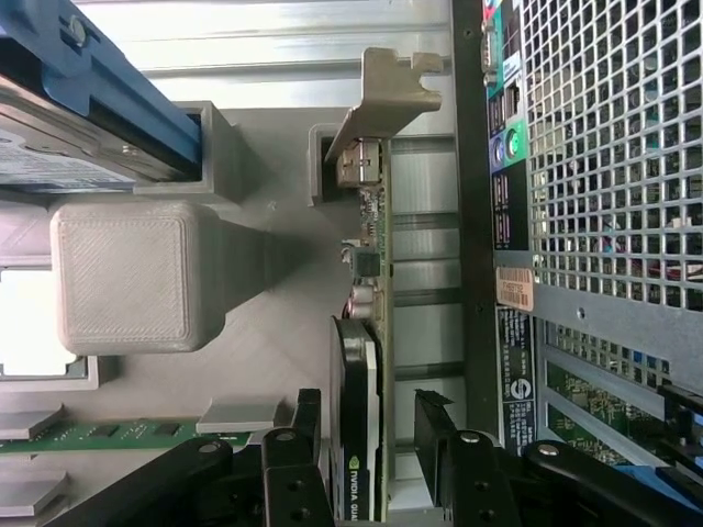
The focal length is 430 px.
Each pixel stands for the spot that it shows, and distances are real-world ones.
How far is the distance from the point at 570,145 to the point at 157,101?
13.3 cm

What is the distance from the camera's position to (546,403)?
0.687 ft

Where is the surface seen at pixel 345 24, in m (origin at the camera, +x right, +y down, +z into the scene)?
(-0.003, -0.125, 0.220)

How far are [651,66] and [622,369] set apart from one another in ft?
0.27

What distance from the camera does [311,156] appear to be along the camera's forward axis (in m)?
0.18

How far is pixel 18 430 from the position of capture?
0.633 ft

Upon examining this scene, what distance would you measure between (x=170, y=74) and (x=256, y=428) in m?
0.18

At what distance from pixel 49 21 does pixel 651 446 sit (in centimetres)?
16.6

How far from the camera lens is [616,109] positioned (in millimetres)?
116

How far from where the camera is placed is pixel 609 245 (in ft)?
0.41

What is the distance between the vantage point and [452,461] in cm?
9.4

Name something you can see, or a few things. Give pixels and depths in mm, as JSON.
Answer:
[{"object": "gpu", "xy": [361, 362], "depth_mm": 146}, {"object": "bracket", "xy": [391, 92], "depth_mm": 99}]

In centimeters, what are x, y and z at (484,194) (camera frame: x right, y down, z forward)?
(6.5, -3.5, 20.8)

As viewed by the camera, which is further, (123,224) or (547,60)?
(547,60)

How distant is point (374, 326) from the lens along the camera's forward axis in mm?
149

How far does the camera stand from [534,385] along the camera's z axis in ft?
0.70

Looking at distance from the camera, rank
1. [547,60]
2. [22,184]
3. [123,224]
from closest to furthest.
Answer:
[123,224] → [547,60] → [22,184]

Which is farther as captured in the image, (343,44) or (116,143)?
(343,44)
